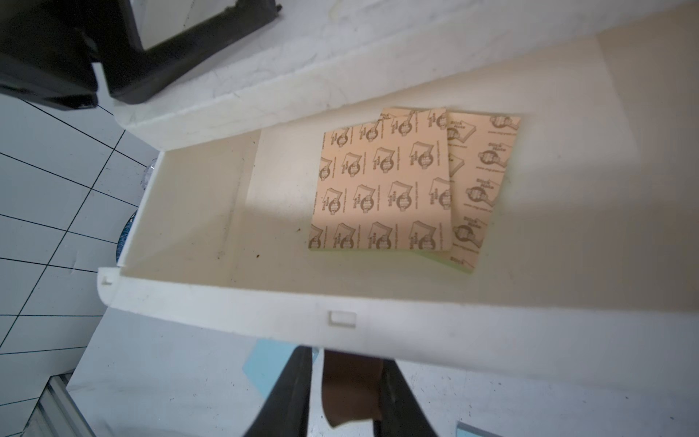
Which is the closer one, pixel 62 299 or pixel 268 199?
pixel 268 199

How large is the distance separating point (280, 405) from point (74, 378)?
655 mm

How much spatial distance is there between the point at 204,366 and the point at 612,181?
0.452 m

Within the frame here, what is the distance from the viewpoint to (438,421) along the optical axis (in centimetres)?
23.3

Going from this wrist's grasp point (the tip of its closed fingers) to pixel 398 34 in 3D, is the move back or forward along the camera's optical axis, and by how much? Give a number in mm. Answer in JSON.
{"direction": "back", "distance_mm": 20}

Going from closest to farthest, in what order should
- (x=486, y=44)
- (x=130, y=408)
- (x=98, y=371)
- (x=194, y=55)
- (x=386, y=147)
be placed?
(x=486, y=44)
(x=194, y=55)
(x=386, y=147)
(x=130, y=408)
(x=98, y=371)

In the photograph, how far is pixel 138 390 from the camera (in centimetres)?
38.4

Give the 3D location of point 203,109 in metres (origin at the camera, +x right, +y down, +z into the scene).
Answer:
(-0.058, -0.043, 0.103)

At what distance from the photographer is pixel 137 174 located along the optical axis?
523 millimetres

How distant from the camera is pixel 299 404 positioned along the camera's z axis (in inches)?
2.80

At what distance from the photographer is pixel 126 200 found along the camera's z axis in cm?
51.4

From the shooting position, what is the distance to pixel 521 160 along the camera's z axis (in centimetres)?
11.1

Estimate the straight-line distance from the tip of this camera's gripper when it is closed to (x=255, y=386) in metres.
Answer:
0.287

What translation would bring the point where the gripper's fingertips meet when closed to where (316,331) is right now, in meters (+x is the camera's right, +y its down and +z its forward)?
(-0.008, -0.016, -0.016)

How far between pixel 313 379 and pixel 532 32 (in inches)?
12.85

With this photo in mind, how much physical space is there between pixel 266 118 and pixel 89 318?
665 millimetres

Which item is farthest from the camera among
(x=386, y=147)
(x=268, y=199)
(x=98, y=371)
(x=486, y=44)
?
(x=98, y=371)

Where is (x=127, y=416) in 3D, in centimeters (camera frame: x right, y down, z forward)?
(-32.6, 28.4, 37.4)

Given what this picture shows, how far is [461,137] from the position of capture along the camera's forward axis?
0.396ft

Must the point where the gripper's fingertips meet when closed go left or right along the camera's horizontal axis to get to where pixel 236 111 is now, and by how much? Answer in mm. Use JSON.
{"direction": "left", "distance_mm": 45}

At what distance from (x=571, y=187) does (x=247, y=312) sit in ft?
0.455

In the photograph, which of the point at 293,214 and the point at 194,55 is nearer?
the point at 194,55

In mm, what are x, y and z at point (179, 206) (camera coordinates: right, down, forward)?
(-88, -6, 134)

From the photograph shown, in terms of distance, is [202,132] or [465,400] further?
[465,400]

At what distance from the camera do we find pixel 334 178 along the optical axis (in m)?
0.144

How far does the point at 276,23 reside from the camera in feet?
0.317

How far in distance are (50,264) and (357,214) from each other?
619mm
